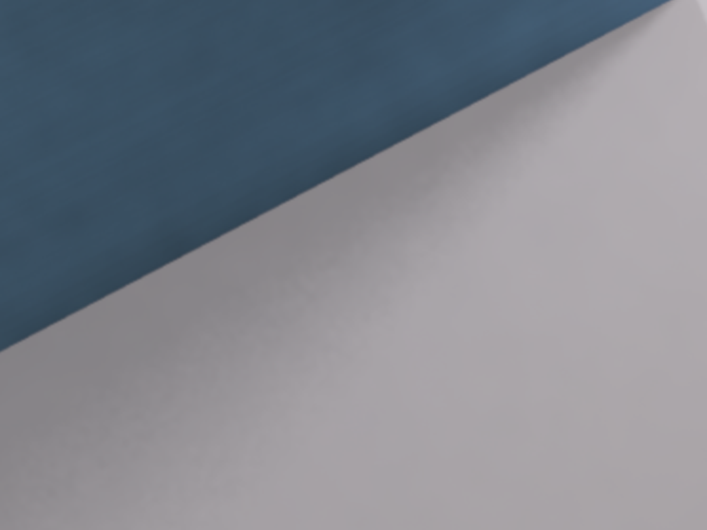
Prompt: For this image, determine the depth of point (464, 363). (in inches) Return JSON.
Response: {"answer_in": 18.3}

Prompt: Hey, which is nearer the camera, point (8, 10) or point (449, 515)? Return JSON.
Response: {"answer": "point (8, 10)"}

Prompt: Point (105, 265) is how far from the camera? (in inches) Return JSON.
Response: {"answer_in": 18.2}

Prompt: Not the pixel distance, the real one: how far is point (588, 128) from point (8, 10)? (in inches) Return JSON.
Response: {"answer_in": 7.2}

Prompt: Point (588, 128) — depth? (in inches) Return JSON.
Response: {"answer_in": 19.8}

